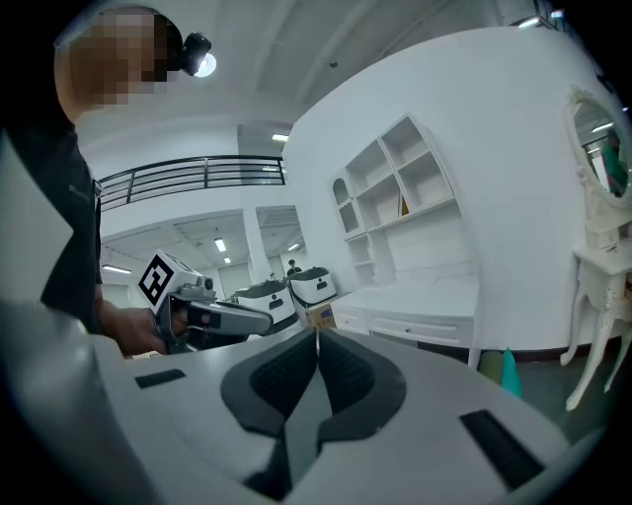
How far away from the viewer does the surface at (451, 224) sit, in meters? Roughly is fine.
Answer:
about 0.84 m
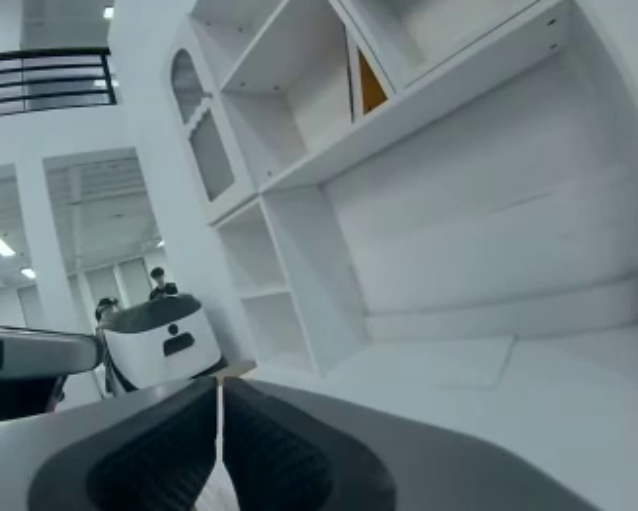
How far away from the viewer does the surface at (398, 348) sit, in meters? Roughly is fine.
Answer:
about 0.81 m
